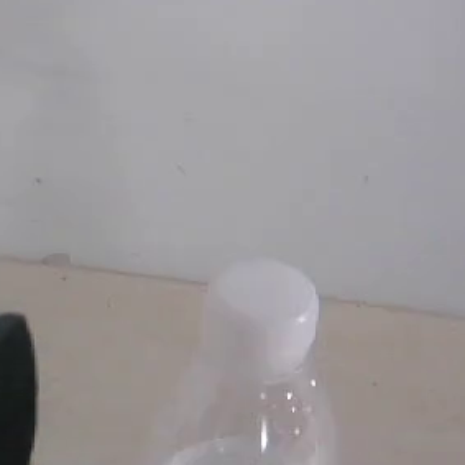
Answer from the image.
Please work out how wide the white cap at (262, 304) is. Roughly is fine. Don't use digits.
Three centimetres
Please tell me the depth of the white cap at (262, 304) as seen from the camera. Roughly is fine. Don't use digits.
Twenty-three centimetres
